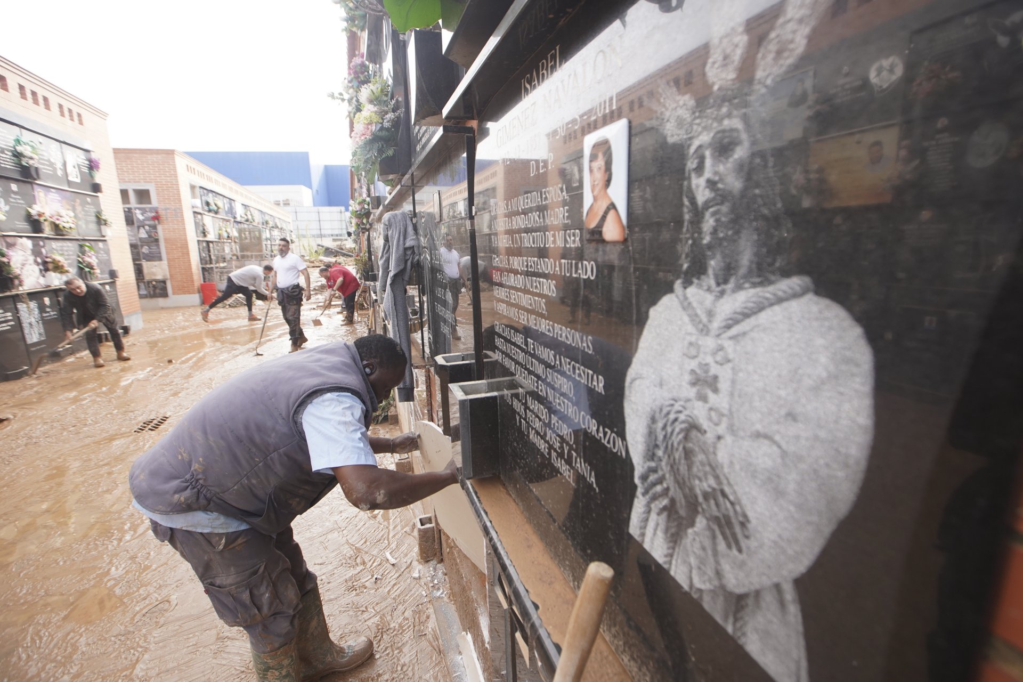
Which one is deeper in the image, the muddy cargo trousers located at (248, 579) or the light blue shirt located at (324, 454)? muddy cargo trousers
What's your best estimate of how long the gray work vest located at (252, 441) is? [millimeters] 672
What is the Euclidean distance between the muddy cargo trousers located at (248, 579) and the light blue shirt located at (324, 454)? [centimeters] 56.8
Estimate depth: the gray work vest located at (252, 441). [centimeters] 149.5
